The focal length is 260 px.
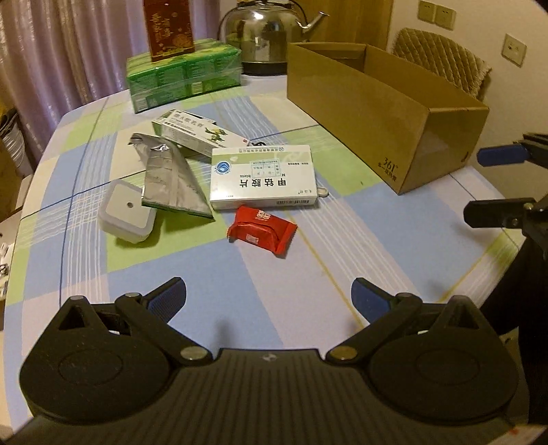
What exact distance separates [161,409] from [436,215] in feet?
1.155

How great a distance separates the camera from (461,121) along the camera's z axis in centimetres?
25.2

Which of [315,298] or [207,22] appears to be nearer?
[315,298]

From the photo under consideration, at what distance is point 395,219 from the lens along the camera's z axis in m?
0.285

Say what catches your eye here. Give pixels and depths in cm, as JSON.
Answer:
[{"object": "white medicine box", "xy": [262, 176], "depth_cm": 28.3}, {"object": "green wrapped pack", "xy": [183, 78], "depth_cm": 46.7}, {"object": "checked tablecloth", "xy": [212, 284], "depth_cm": 23.2}, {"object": "foil pouch", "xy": [171, 181], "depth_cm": 26.0}, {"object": "small white container", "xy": [127, 210], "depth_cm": 24.0}, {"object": "red foil snack packet", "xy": [262, 229], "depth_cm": 25.0}]

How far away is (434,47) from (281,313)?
980mm

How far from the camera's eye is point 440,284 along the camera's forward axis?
225 mm

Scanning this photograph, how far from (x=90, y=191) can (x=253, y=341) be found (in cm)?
31.8

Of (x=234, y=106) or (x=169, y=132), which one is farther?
(x=234, y=106)

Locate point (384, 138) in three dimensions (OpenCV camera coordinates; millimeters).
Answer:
(147, -105, 298)

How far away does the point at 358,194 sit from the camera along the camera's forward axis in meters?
0.311

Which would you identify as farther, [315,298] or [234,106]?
[234,106]

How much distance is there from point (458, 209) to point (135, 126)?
1.897ft

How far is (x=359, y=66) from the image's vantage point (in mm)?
497

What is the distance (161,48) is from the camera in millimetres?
435

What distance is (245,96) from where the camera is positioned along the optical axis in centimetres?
50.7

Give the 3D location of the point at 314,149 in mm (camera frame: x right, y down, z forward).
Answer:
(66, -105, 374)

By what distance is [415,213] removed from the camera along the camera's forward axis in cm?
29.0
